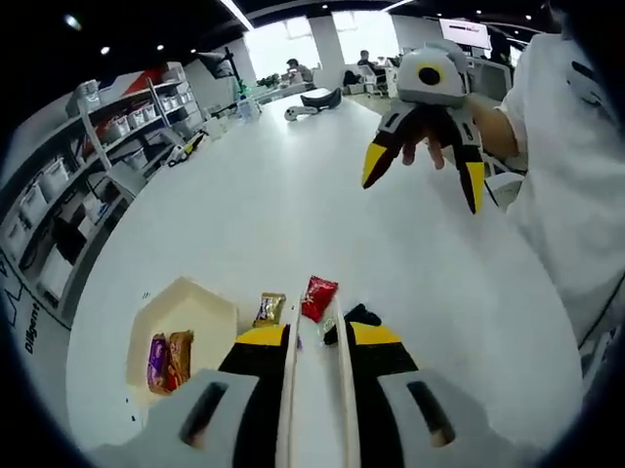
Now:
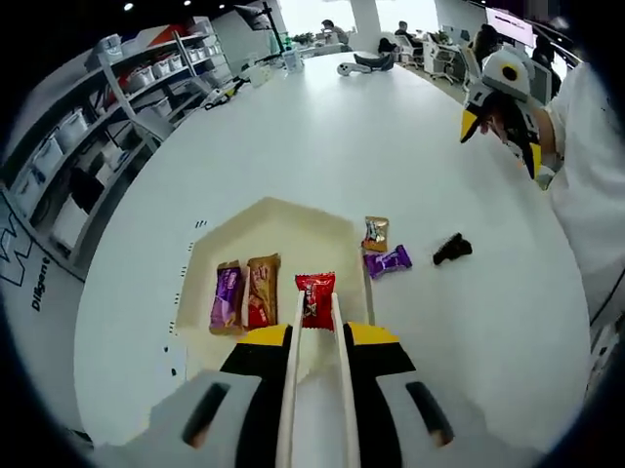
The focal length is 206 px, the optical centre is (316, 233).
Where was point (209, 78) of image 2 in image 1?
[182, 127]
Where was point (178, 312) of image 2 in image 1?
[127, 372]
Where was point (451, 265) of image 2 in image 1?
hidden
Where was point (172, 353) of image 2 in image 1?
[130, 404]
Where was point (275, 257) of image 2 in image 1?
[188, 333]
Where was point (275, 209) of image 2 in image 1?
[189, 288]
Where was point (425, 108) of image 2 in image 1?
[362, 145]
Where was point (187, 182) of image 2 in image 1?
[142, 250]
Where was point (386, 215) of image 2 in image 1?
[286, 290]
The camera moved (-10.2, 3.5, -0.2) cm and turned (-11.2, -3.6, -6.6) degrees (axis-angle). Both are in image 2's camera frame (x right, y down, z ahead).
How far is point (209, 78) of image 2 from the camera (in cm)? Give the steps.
Match in image 1: (182, 127)
Lens distortion: too large to triangulate
Depth by eye: about 223.5 cm
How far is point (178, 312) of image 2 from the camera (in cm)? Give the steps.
Match in image 1: (127, 372)
Lens distortion: too large to triangulate
Depth by eye: about 17.1 cm
